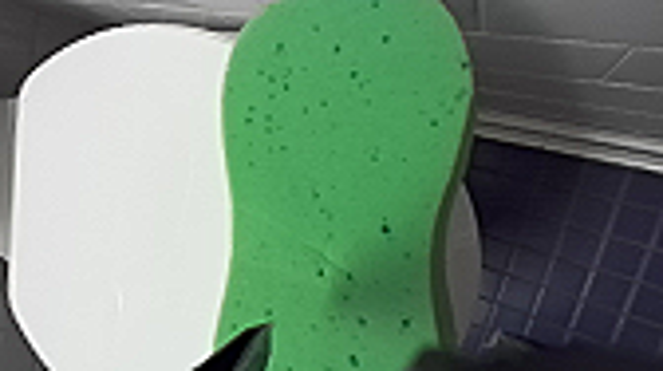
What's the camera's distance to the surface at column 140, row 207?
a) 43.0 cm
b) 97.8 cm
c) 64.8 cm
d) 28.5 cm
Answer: d
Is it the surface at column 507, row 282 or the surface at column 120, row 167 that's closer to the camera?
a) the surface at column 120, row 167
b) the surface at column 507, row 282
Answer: a
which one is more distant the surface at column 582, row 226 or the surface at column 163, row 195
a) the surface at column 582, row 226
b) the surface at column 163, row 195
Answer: a
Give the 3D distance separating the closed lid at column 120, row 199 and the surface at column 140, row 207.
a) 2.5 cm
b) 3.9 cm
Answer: a
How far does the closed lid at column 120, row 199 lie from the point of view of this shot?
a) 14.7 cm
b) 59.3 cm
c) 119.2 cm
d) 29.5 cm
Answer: d
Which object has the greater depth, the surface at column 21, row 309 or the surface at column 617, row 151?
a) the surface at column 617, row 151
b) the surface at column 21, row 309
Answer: a
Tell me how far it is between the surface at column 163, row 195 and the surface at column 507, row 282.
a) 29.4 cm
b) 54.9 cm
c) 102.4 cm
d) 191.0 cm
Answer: b
